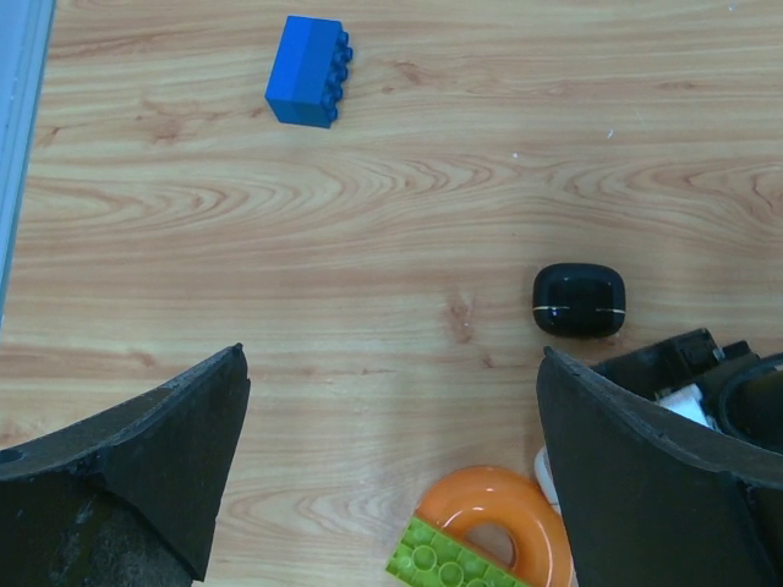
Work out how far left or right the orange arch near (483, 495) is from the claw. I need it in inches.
right: 2.0 in
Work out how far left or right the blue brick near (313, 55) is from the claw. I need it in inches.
left: 2.2 in
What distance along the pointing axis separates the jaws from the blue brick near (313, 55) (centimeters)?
26.6 cm
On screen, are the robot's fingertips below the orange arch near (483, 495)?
no
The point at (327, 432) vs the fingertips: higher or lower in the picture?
lower
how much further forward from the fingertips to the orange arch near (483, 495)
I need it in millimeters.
21 mm
